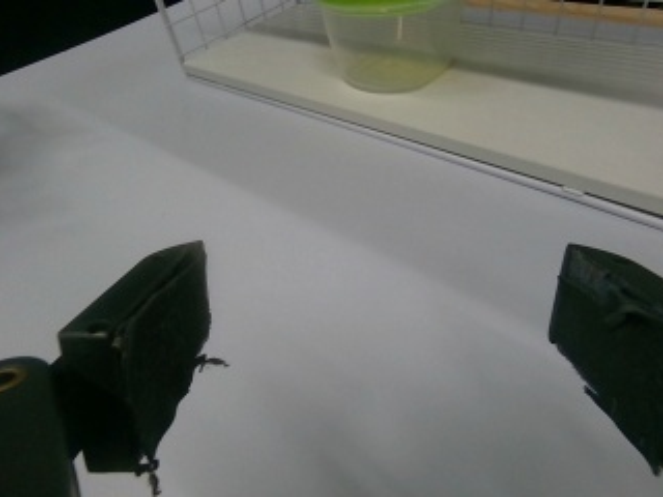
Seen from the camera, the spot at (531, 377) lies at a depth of 16 centimeters.
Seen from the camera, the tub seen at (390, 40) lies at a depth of 27 centimeters.
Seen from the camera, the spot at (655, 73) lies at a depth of 27 centimeters.
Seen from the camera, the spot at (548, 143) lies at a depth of 24 centimeters.
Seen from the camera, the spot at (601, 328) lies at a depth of 7 centimeters.
